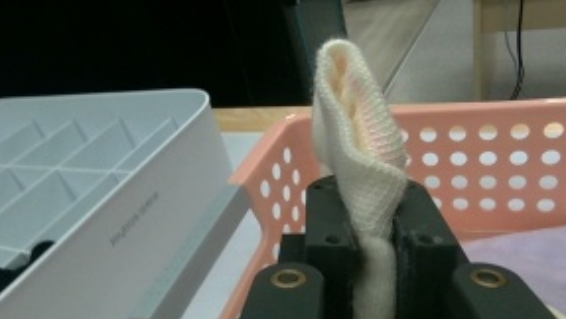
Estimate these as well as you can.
**Do you think the point at <539, 243> or the cream sock @ <361, 138> is closer to the camera? Reply in plain English.**
The cream sock @ <361, 138> is nearer the lens.

